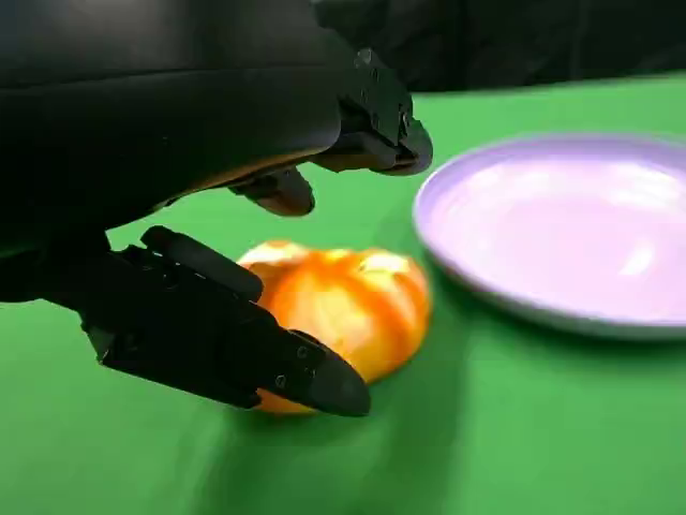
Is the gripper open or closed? It is open.
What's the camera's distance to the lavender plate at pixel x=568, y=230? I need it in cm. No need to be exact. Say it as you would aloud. Twenty-five centimetres.
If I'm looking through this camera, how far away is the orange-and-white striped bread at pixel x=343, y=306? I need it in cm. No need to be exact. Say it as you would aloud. Seventeen centimetres.
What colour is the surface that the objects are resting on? The surface is green.
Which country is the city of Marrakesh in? Marrakesh is in Morocco.
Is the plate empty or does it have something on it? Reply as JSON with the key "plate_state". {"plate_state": "empty"}
